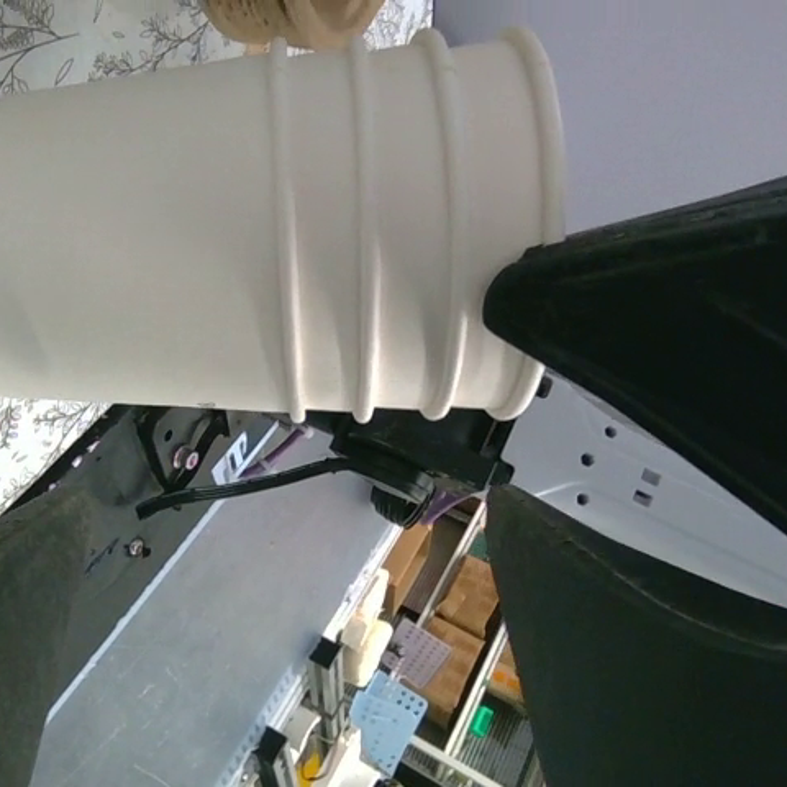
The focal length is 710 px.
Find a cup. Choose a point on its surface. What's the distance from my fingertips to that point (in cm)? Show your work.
Where the fingertips would meet: pixel (289, 490), depth ~ 14.9 cm
Cup: pixel (222, 233), depth ~ 13.1 cm
Forward = object depth - fingertip depth = 13.1 - 14.9 = -1.8 cm
Right of the fingertips ~ -1.2 cm
Down from the fingertips ~ -5.0 cm
Straight-line distance = sqrt(forward**2 + right**2 + down**2) = sqrt((-1.8)**2 + (-1.2)**2 + (-5.0)**2) = 5.4 cm
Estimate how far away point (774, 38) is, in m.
0.447
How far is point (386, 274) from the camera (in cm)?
13.0
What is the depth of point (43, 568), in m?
0.120
